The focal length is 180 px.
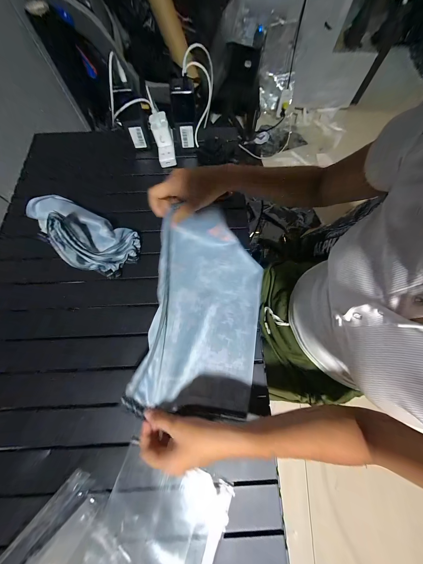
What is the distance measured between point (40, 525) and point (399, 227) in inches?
23.57

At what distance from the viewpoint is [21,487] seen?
0.949 ft

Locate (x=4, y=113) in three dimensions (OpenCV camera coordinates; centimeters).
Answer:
(-91.0, -74.1, 80.1)

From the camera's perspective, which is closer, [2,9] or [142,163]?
[142,163]

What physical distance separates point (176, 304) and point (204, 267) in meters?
0.10

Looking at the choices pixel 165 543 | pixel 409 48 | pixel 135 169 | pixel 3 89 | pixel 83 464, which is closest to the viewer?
pixel 165 543

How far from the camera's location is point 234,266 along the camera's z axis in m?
0.39

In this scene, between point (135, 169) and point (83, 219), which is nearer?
point (83, 219)

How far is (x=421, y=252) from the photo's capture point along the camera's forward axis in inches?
6.12

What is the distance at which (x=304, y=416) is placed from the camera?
28.2cm

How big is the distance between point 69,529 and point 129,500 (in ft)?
0.28

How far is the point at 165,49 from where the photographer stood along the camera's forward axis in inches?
30.65

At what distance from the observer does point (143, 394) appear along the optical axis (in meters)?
0.27

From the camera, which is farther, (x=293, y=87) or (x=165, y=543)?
(x=293, y=87)

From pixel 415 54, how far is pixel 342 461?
6.897 ft

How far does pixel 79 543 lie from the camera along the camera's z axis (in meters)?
0.26

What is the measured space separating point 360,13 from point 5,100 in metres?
1.64

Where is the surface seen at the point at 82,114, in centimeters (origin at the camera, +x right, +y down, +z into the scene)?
(-62.4, -81.3, 88.5)

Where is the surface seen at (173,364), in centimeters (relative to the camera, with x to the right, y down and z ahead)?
(-6.2, 13.4, 29.7)

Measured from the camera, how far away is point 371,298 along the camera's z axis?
192mm

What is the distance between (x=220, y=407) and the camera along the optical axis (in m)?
0.32

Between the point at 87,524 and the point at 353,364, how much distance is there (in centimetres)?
44.1

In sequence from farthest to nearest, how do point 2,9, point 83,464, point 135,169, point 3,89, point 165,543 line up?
point 3,89 > point 2,9 > point 135,169 > point 83,464 > point 165,543
